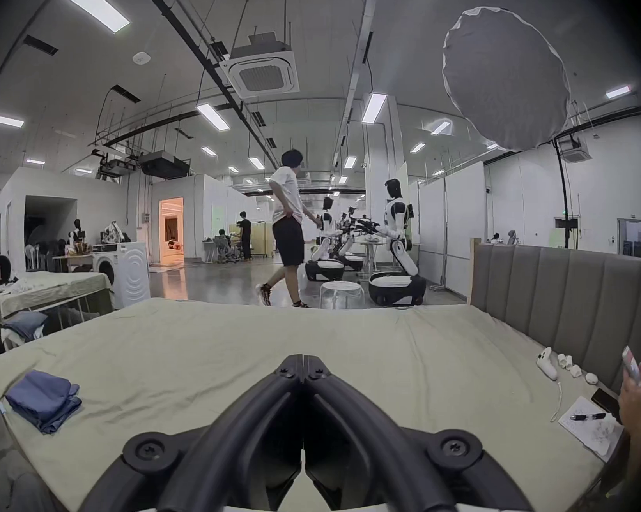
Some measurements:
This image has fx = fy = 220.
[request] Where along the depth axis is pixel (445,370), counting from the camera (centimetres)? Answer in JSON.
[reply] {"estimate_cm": 51.5}
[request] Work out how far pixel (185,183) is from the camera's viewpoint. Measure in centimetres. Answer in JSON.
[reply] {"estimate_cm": 656.8}
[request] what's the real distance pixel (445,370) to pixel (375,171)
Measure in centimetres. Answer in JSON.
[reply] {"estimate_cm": 634.9}
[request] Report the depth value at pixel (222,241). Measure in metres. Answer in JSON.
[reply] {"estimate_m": 6.529}
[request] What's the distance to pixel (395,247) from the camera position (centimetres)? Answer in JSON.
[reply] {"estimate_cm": 266.8}
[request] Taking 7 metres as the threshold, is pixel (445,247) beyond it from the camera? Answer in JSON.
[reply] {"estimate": false}
